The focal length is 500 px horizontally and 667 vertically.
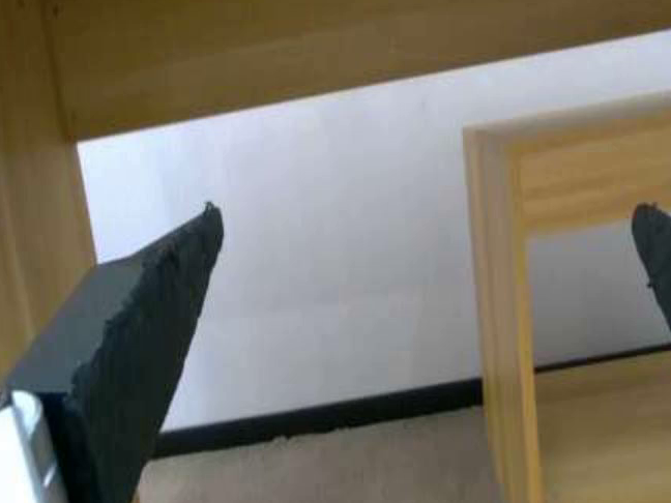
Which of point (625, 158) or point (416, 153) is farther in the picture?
point (416, 153)

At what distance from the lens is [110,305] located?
96mm

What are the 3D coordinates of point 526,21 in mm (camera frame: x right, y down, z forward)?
(253, -228, 633)

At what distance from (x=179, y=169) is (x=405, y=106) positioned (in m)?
0.457

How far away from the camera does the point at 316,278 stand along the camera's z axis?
1025mm

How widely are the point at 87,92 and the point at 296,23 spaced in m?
0.329

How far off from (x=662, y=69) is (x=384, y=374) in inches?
27.34

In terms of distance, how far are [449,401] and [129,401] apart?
3.240 ft

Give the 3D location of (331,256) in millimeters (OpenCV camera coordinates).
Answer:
(-4, 6, 1014)

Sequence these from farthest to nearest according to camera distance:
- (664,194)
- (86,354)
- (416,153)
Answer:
(416,153)
(664,194)
(86,354)

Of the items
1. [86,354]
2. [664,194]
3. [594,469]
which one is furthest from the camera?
[594,469]

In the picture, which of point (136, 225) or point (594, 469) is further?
point (136, 225)

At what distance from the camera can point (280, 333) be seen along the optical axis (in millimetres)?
1052

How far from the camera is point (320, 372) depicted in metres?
1.051

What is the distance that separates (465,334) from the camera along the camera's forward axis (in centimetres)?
99.9

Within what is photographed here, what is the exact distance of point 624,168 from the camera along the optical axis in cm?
45.5

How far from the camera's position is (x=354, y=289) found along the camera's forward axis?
1017 mm

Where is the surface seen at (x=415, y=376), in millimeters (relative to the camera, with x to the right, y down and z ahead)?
(166, 190, 1024)

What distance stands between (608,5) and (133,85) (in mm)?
667

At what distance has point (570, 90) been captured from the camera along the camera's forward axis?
90.3cm

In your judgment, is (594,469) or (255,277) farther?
(255,277)

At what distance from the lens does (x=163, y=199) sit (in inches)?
41.32

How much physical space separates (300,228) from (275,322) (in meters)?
0.156
